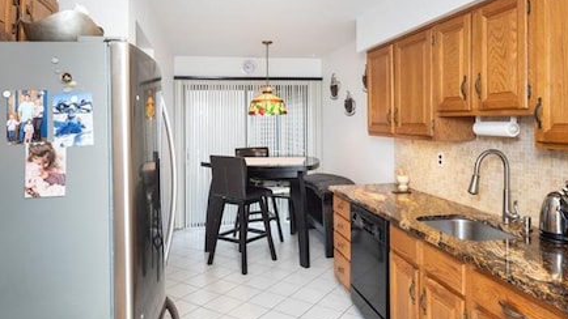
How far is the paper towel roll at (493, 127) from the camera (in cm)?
256.8
